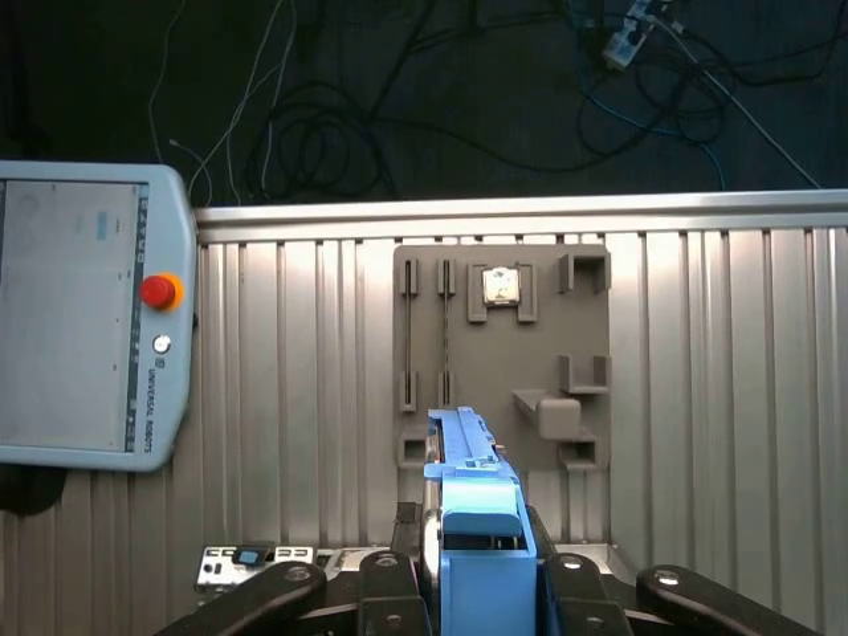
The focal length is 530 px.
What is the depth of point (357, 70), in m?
1.372
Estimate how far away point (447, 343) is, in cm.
50.8
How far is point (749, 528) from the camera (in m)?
0.498
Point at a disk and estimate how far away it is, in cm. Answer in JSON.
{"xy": [478, 512], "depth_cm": 11.4}
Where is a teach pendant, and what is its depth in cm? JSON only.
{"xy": [80, 319], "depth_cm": 50.7}
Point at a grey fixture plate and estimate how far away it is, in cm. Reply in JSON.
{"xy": [504, 358], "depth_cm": 50.7}
